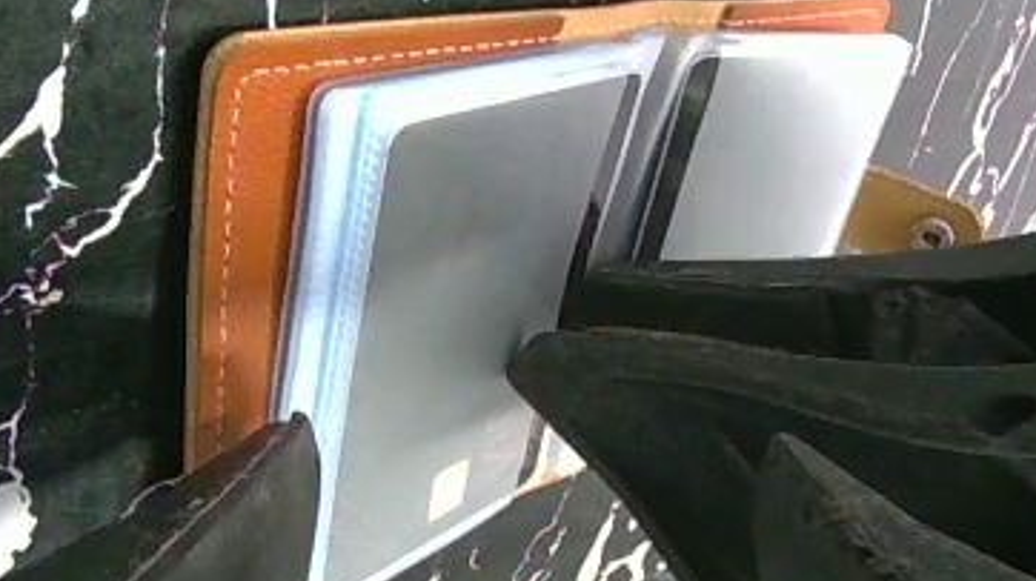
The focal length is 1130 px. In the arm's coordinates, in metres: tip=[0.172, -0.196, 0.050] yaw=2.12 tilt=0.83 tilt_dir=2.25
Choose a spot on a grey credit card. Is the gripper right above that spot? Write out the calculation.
Grey credit card: at (447, 281)
Where the gripper would land: (386, 337)
Gap right in the image: about 0.012 m
Gap up in the image: about 0.003 m
Image right, in the arm's axes = (cos(yaw), sin(yaw)) = (cos(2.12), sin(2.12)) = (-0.522, 0.853)
Image up, in the arm's axes = (-sin(yaw), cos(yaw)) = (-0.853, -0.522)
Move = gap right * image right + gap up * image up = 0.012 * (-0.522, 0.853) + 0.003 * (-0.853, -0.522) = (-0.009, 0.009) m
Target = tip + move = (0.172, -0.196) + (-0.009, 0.009) = (0.163, -0.187) m
Length of the move = sqrt((-0.009)^2 + 0.009^2) = 0.013 m
Lined up (within 0.02 m)? 0.013 < 0.02, so yes
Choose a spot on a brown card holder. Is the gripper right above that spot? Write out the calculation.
Brown card holder: at (241, 236)
Where the gripper would land: (386, 337)
Gap right in the image: about -0.016 m
Gap up in the image: about 0.028 m
Image right, in the arm's axes = (cos(yaw), sin(yaw)) = (cos(2.12), sin(2.12)) = (-0.522, 0.853)
Image up, in the arm's axes = (-sin(yaw), cos(yaw)) = (-0.853, -0.522)
Move = gap right * image right + gap up * image up = -0.016 * (-0.522, 0.853) + 0.028 * (-0.853, -0.522) = (-0.016, -0.028) m
Target = tip + move = (0.172, -0.196) + (-0.016, -0.028) = (0.156, -0.224) m
Length of the move = sqrt((-0.016)^2 + (-0.028)^2) = 0.032 m
Lined up (within 0.02 m)? 0.032 >= 0.02, so no
